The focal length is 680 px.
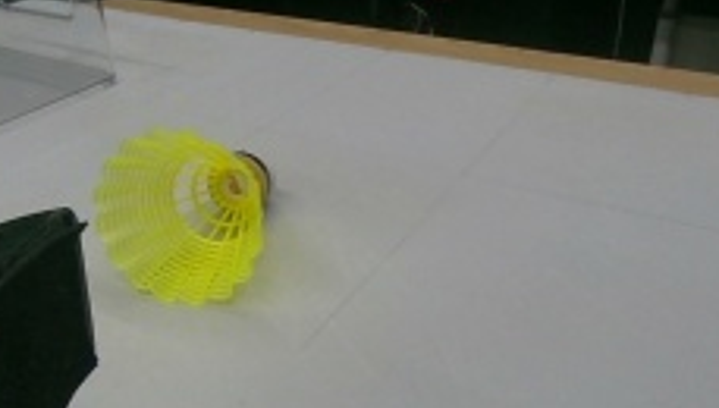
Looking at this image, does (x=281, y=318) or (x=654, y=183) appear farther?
(x=654, y=183)

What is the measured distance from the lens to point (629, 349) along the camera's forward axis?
0.220 m

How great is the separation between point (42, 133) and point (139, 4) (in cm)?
27.9

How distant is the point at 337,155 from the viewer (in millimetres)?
345

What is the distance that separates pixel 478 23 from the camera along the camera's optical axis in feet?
5.912

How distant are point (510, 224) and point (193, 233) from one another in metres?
0.129

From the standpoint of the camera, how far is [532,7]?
1.677 m

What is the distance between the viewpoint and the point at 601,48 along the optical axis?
5.219 ft

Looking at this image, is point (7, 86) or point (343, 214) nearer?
point (343, 214)

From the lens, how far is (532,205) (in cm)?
29.8

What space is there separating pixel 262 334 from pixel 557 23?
5.167 ft

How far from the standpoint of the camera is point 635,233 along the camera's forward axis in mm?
277

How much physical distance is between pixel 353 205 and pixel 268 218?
0.123 feet

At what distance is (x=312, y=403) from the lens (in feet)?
0.672

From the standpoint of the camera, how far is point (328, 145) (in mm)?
355

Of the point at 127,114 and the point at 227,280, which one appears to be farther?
the point at 127,114

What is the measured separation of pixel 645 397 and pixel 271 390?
113 millimetres

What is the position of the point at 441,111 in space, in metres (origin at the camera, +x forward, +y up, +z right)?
(0.386, 0.052, 0.046)

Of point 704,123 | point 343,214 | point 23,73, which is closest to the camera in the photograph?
point 343,214

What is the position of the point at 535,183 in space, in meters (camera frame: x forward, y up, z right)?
(0.314, 0.009, 0.081)

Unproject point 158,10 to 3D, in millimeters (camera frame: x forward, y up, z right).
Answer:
(596, 168, -174)

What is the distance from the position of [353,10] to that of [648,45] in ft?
2.201

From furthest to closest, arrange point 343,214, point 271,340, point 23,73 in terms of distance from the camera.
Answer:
point 23,73 > point 343,214 > point 271,340
